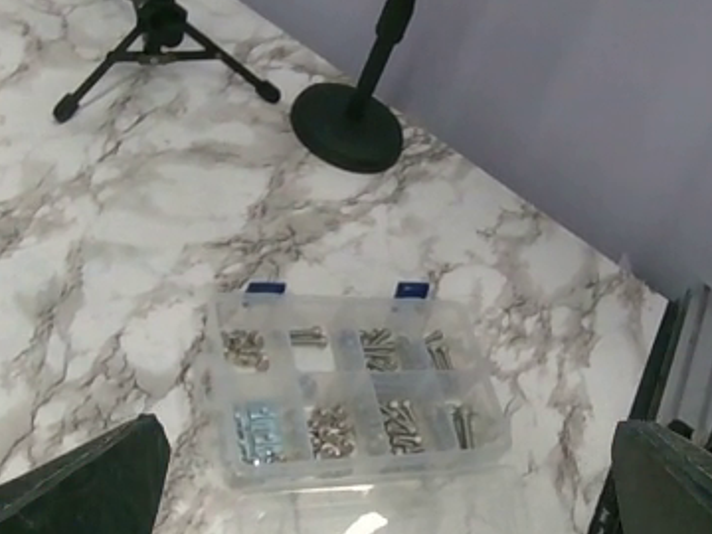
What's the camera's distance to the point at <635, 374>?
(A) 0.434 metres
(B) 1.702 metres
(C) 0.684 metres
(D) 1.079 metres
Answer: C
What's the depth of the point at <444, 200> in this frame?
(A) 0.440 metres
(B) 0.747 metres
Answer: B
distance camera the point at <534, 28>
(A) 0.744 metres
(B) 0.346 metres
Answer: A
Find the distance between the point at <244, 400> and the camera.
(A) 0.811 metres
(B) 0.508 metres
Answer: B
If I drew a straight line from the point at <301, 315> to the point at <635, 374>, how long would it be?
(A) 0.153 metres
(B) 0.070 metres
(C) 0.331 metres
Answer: C
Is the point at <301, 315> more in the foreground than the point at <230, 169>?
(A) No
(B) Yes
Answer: B
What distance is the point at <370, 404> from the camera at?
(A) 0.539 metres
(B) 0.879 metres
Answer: A
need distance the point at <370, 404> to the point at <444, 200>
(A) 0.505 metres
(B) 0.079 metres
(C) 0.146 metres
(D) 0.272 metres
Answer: D
